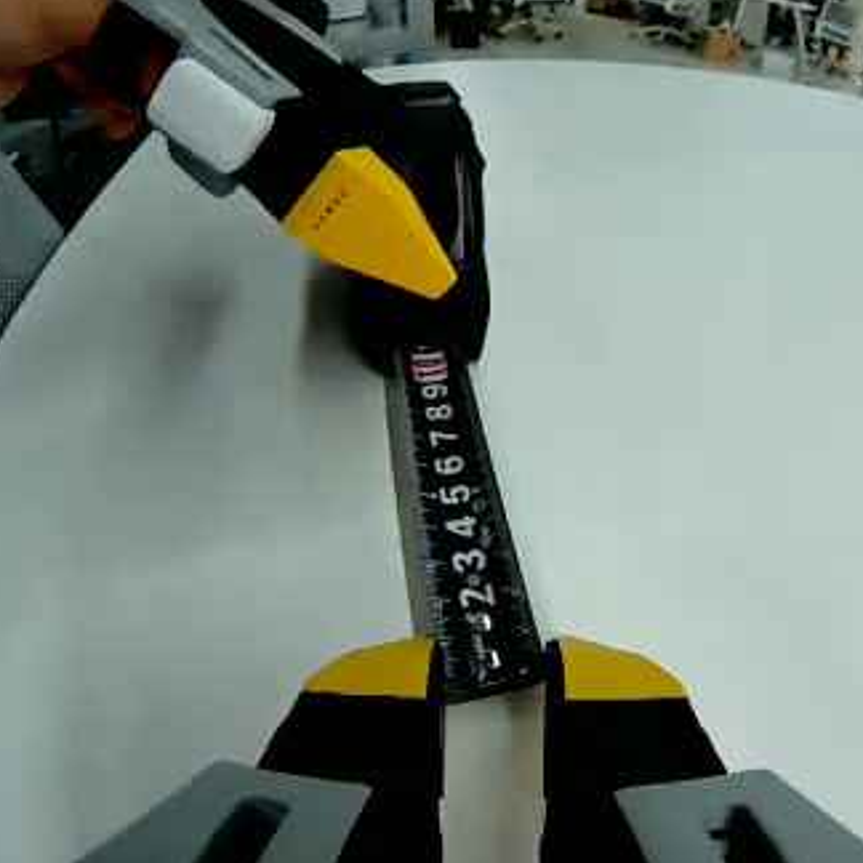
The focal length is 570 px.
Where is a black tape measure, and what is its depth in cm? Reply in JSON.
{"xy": [470, 581], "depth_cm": 12.0}
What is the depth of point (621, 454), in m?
0.172
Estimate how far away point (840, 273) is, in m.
0.249
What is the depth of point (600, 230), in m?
0.273
